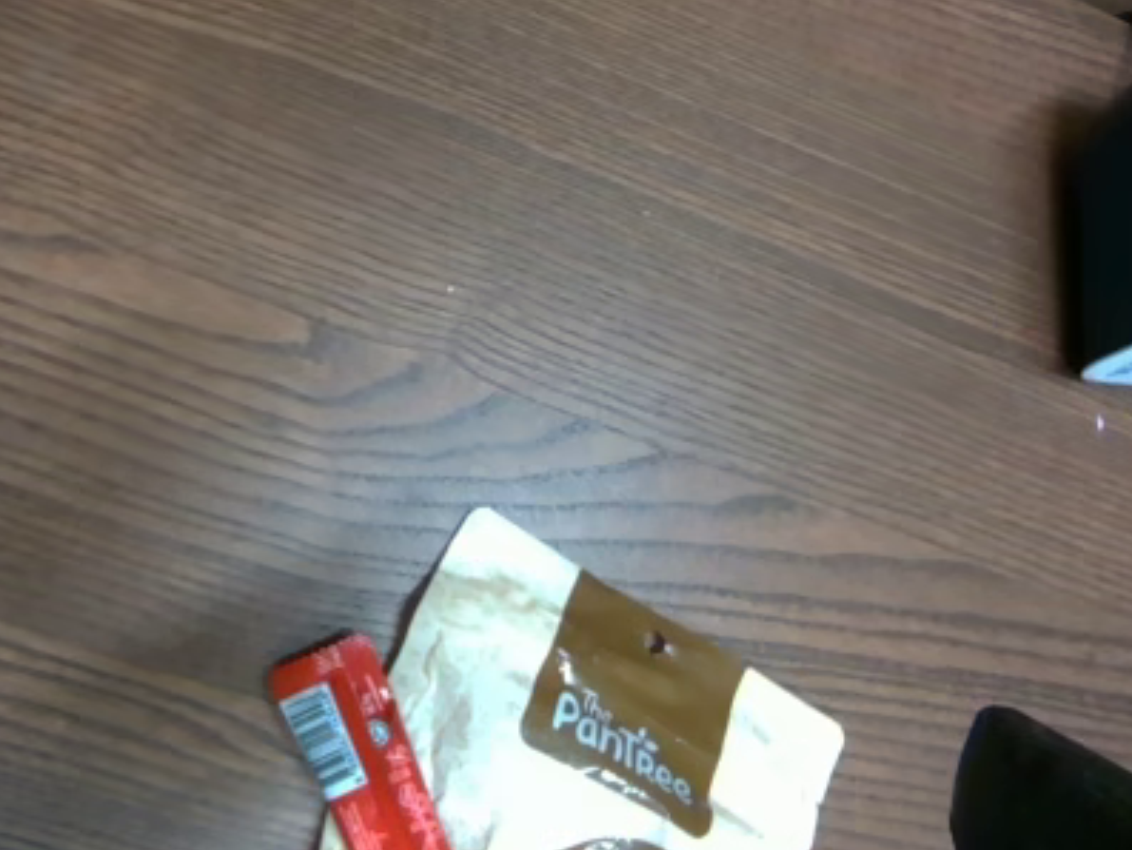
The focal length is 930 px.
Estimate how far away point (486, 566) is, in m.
0.31
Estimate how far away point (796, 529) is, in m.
0.34
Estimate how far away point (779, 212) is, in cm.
35.2
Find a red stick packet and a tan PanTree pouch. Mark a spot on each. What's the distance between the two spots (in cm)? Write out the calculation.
Red stick packet: at (335, 697), depth ≈ 28.1 cm
Tan PanTree pouch: at (625, 760), depth ≈ 28.8 cm
Difference across the image ≈ 9.2 cm
Depth difference = 28.8 − 28.1 = 0.7 cm
Straight-line distance = √(difference across the image² + depth difference²) = √(9.2² + 0.7²) = 9.2 cm
